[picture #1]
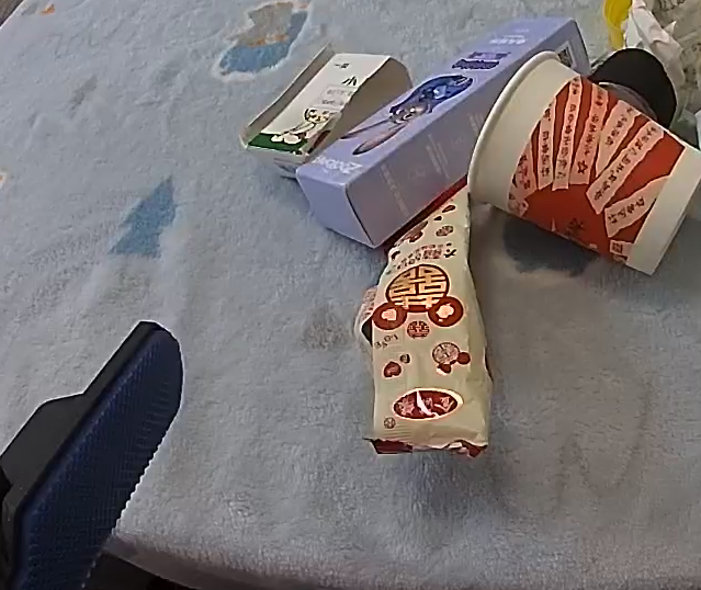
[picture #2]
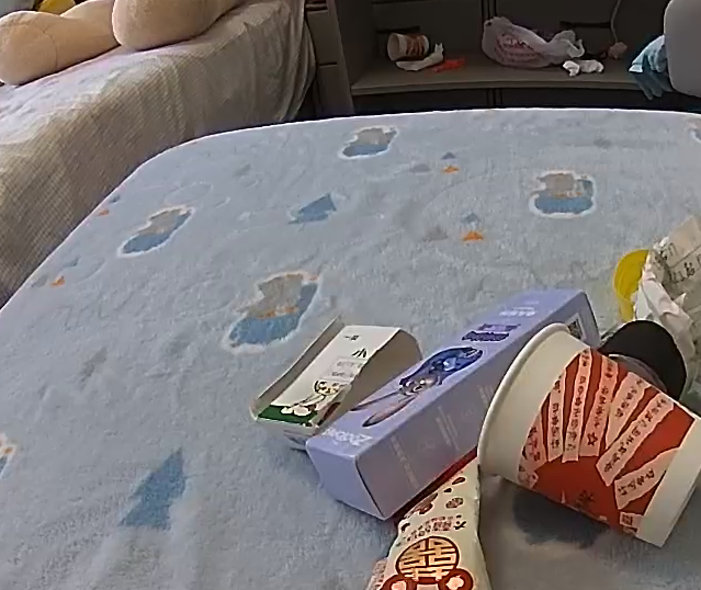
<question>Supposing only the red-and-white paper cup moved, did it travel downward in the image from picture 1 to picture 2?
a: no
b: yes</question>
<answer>b</answer>
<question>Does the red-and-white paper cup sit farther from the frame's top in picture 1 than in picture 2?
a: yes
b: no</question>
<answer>b</answer>
